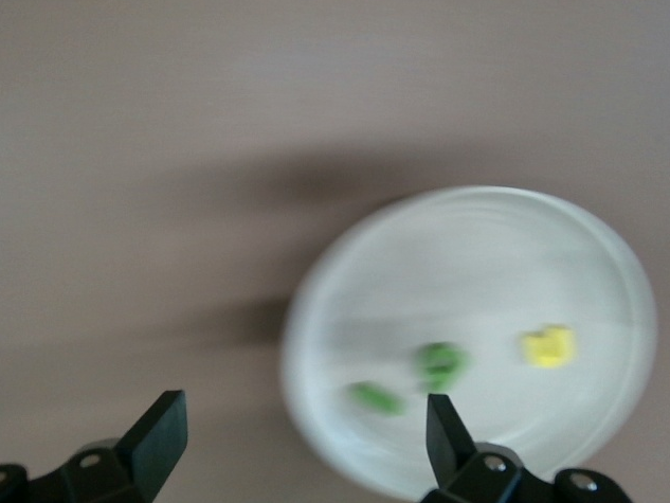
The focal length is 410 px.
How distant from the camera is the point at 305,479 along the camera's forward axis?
0.28 metres

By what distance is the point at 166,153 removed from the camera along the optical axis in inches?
8.55

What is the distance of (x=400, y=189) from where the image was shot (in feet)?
0.73

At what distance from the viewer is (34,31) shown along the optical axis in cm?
20.1

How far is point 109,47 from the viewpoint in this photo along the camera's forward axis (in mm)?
203

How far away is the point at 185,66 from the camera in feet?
0.67

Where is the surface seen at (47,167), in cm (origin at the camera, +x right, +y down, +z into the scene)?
(-15.5, -4.5, 21.9)

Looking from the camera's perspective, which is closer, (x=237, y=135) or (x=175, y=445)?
(x=175, y=445)

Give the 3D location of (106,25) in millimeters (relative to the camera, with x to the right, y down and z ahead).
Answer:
(-112, -111, 200)

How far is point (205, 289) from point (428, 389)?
0.477 ft

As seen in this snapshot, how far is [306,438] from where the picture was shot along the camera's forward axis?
26.7cm

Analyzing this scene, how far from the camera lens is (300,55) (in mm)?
204

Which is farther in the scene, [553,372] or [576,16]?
[553,372]

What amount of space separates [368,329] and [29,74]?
0.22 m

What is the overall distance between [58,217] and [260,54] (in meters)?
0.14

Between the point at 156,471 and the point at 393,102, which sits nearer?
the point at 156,471

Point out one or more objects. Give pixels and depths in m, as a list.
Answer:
- beige plate (472, 262): 0.230 m

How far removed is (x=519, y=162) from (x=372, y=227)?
0.289 feet
